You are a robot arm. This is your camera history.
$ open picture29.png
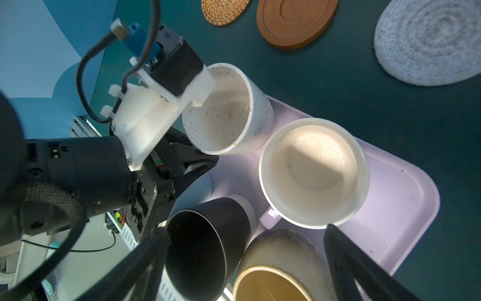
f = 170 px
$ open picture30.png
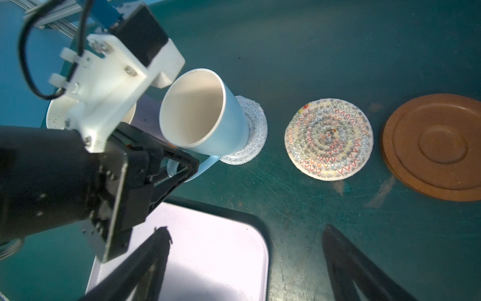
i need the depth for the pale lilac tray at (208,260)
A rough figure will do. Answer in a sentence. The estimated depth of the pale lilac tray at (208,260) from the camera is 246 mm.
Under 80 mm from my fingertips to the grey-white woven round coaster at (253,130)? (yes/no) no
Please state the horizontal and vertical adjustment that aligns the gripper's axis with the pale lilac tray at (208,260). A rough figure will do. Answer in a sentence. Aligning the claw with the pale lilac tray at (208,260) in the gripper's own frame takes 46 mm left and 171 mm down.
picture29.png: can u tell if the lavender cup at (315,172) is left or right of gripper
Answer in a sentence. In the photo, the lavender cup at (315,172) is found to the right of the gripper.
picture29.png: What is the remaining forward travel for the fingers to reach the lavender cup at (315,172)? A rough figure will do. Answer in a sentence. The forward offset of the lavender cup at (315,172) from the gripper's fingertips along the gripper's pointing direction is 109 mm.
